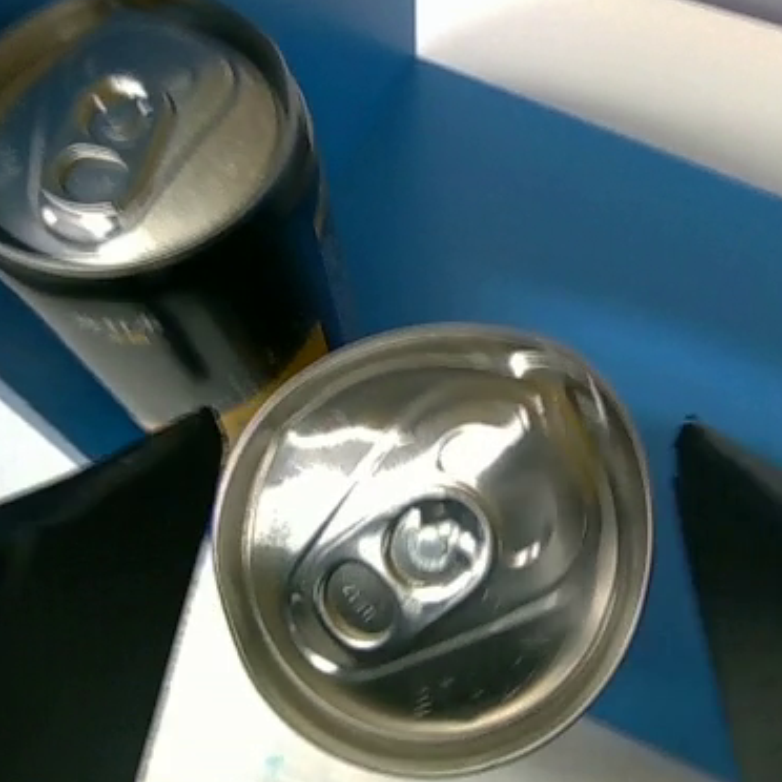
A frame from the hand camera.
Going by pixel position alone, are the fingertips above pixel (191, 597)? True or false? True.
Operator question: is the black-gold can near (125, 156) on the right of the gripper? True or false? False.
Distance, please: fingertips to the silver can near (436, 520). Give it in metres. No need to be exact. 0.02 metres in a straight line.
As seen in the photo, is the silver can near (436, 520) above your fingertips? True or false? False.
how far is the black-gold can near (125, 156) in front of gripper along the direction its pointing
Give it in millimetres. The black-gold can near (125, 156): 15 millimetres.
